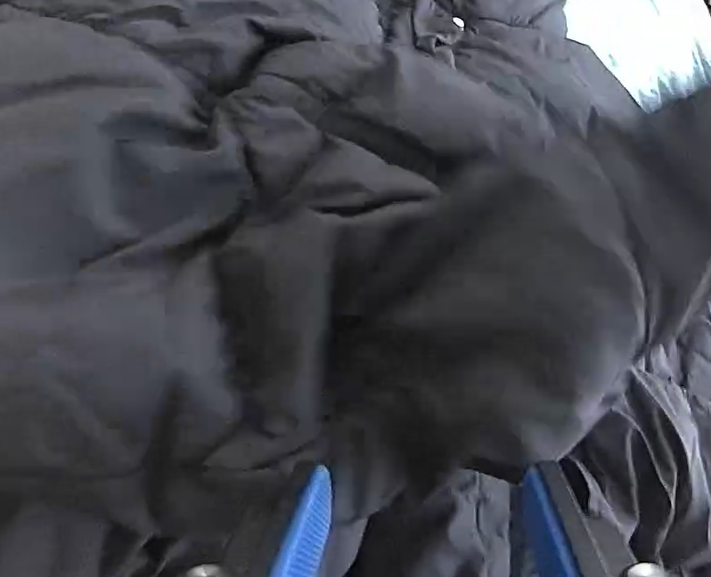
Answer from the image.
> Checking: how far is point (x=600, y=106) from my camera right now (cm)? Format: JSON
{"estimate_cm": 29.4}
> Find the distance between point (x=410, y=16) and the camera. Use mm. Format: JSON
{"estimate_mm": 271}
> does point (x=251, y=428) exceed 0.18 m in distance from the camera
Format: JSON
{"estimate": false}
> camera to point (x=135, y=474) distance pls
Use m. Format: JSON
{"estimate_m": 0.111}
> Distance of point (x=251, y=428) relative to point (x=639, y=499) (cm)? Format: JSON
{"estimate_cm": 17.3}
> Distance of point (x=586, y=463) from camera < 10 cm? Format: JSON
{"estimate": false}
